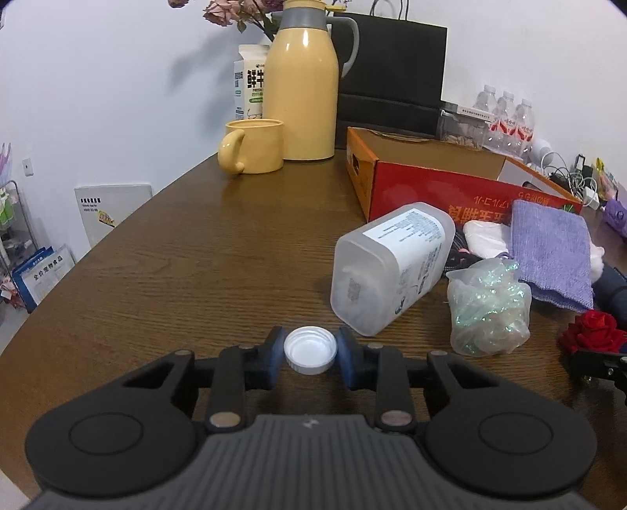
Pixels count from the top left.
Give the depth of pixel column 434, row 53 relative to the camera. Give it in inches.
~18.1 in.
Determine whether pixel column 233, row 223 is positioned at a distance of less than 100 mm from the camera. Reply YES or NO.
NO.
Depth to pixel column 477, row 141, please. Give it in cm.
~54.1 cm.
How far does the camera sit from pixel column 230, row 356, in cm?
~9.3 cm.
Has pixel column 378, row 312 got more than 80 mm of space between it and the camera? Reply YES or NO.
YES.
